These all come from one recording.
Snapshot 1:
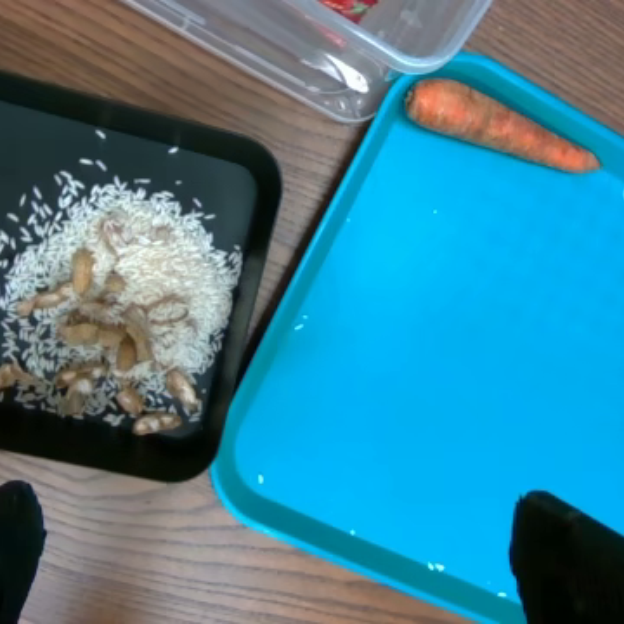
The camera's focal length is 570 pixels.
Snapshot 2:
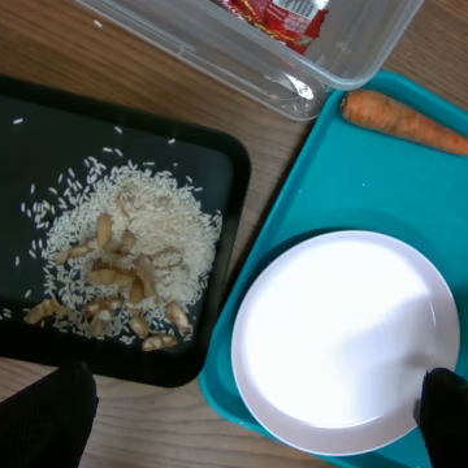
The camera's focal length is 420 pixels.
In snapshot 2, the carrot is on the right.
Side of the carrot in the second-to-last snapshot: right.
